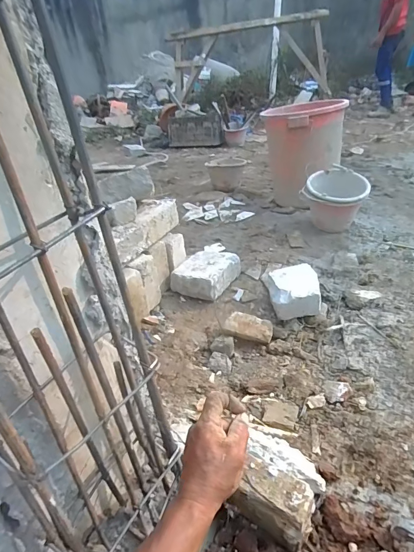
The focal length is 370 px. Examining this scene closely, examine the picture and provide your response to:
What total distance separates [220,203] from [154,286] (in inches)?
46.24

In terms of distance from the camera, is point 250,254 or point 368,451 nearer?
point 368,451

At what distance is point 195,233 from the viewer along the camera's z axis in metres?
2.056

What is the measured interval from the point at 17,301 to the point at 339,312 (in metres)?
1.107

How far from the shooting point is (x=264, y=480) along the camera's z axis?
711mm

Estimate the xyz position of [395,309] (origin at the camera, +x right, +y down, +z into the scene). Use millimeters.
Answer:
(623, 111, 1223)

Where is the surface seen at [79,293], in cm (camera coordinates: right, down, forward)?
(-17.4, 2.4, 50.1)

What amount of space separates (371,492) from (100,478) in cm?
59.1

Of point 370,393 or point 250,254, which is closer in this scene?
point 370,393

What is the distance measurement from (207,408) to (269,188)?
2.415 metres

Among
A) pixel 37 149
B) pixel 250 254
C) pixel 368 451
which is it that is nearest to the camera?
pixel 37 149

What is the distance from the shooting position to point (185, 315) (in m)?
1.378

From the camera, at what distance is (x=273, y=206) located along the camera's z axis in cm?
231.1

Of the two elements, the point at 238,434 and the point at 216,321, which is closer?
the point at 238,434

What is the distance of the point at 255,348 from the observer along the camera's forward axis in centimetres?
126.7

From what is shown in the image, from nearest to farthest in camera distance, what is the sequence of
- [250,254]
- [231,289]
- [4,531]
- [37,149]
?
[37,149], [4,531], [231,289], [250,254]

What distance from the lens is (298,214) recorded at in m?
2.070

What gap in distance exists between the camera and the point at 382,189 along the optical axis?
247.0cm

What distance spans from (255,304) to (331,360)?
371 millimetres

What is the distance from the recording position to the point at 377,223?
2021mm

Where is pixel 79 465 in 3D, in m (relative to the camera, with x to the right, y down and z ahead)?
(-0.194, 0.287, 0.558)

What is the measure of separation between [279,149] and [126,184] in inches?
39.84

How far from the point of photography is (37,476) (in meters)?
0.375
